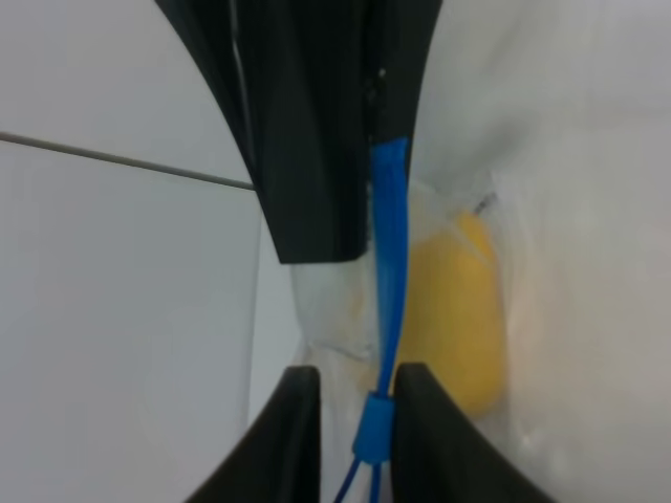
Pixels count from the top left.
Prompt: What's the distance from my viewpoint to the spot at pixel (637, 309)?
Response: 27.3 cm.

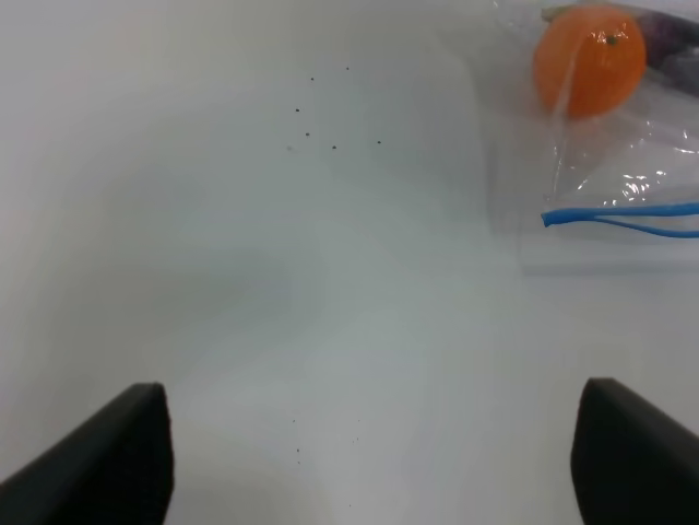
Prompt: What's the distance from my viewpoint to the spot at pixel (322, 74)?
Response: 48.7 cm.

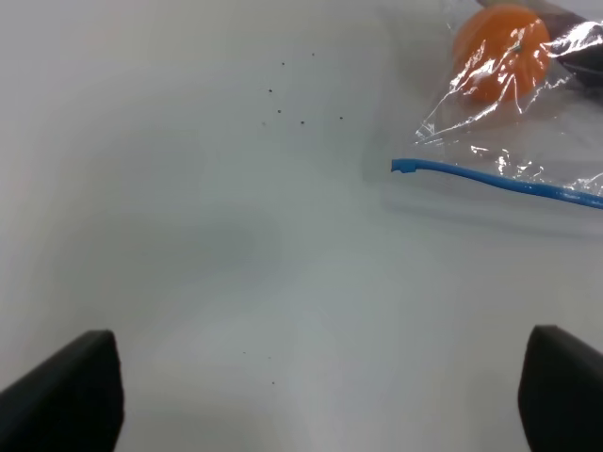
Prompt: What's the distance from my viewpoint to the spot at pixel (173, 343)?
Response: 35.0 cm.

